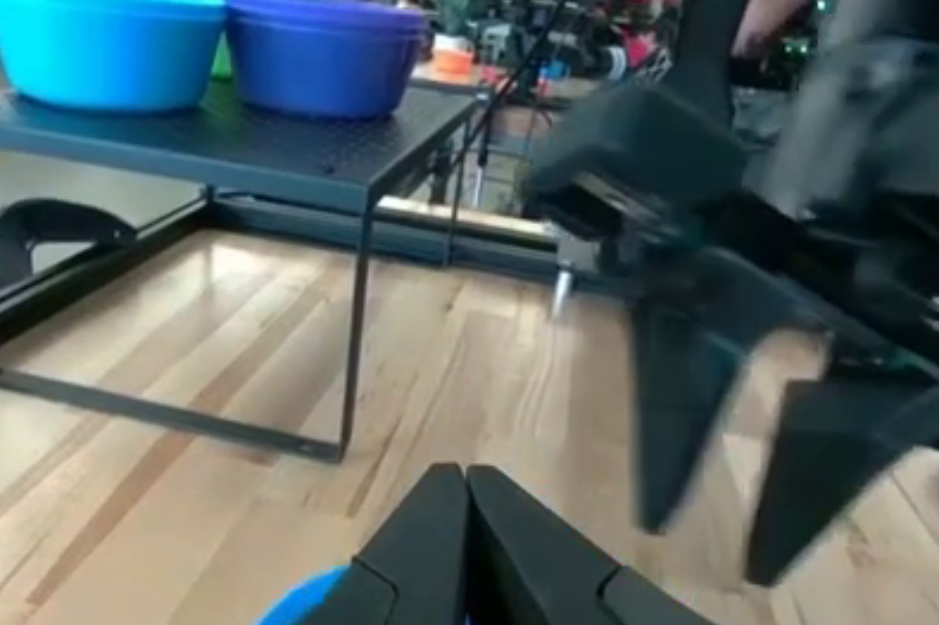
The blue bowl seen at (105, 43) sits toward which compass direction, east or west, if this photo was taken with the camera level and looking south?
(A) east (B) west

A

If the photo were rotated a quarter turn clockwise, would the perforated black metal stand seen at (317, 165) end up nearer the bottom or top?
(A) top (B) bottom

A

